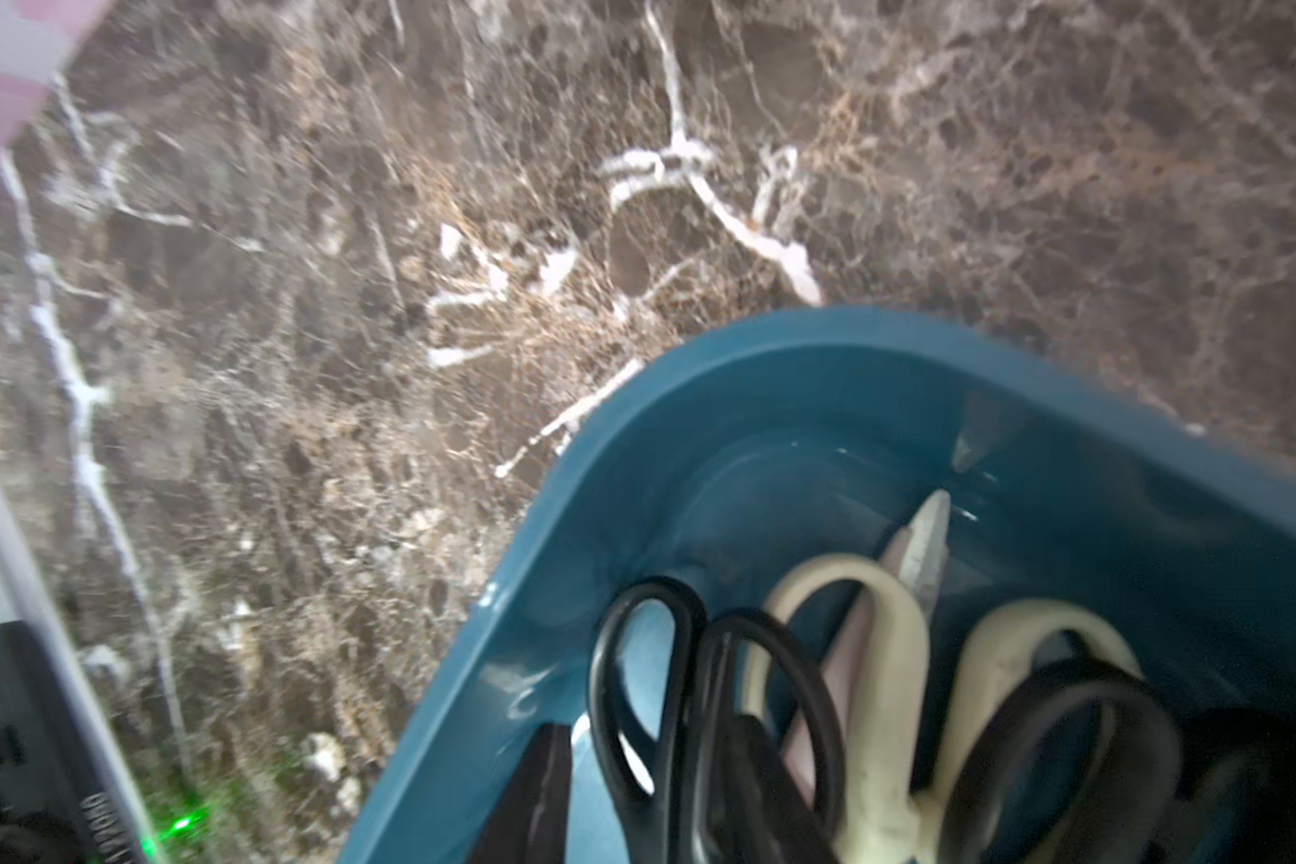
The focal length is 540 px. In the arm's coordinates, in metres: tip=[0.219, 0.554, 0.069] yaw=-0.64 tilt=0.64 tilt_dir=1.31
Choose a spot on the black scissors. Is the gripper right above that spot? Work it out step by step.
Black scissors: at (670, 821)
Spot straight below the gripper: (668, 706)
Gap right in the picture ≈ 0.000 m
Gap up in the picture ≈ -0.024 m
Picture right, in the arm's axes = (cos(yaw), sin(yaw)) = (cos(-0.64), sin(-0.64)) = (0.802, -0.597)
Picture up, in the arm's axes = (-sin(yaw), cos(yaw)) = (0.597, 0.802)
Move = gap right × picture right + gap up × picture up = 0.000 × (0.802, -0.597) + (-0.024) × (0.597, 0.802) = (-0.014, -0.019) m
Target = tip + move = (0.219, 0.554) + (-0.014, -0.019) = (0.205, 0.535) m
Length of the move = √((-0.014)² + (-0.019)²) = 0.024 m
Lined up (within 0.02 m)? 0.024 ≥ 0.02, so no
